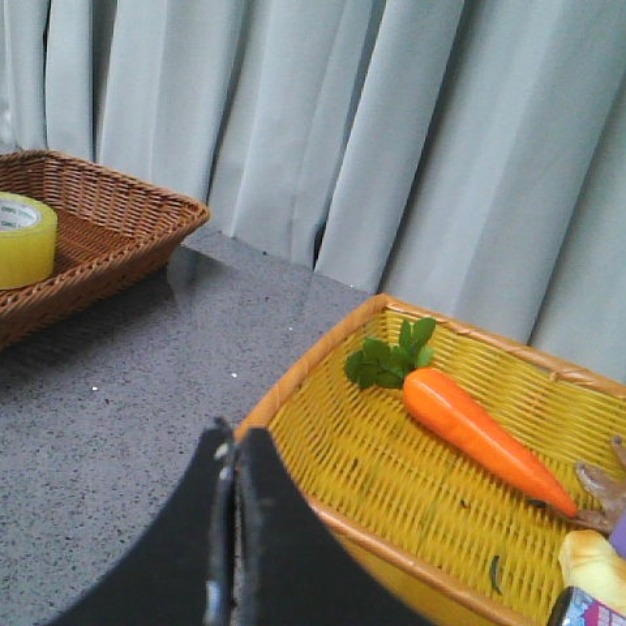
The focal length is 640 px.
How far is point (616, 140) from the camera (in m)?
0.560
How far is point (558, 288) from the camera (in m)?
0.625
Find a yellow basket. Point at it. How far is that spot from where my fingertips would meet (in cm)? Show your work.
Where the fingertips would meet: pixel (239, 472), depth ≈ 11.7 cm
Yellow basket: pixel (420, 515), depth ≈ 41.0 cm
Forward = object depth − fingertip depth = 41.0 − 11.7 = 29.3 cm
Right of the fingertips ≈ 11.7 cm
Down from the fingertips ≈ 10.6 cm
Straight-line distance = √(forward² + right² + down²) = √(29.3² + 11.7² + 10.6²) = 33.3 cm
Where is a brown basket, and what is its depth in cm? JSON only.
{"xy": [124, 224], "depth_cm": 69.8}
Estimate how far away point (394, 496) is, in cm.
42.1
